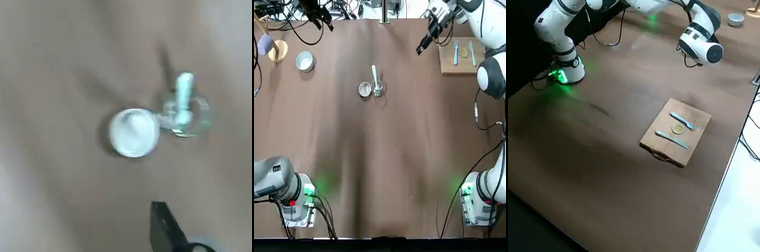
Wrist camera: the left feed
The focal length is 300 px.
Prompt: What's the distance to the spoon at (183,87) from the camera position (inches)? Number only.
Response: 18

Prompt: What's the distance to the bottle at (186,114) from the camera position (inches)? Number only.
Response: 21

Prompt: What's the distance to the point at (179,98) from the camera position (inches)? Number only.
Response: 19

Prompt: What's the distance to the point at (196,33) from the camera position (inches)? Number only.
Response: 22

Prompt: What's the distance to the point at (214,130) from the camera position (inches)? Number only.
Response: 24

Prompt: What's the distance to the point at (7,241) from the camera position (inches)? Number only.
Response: 18

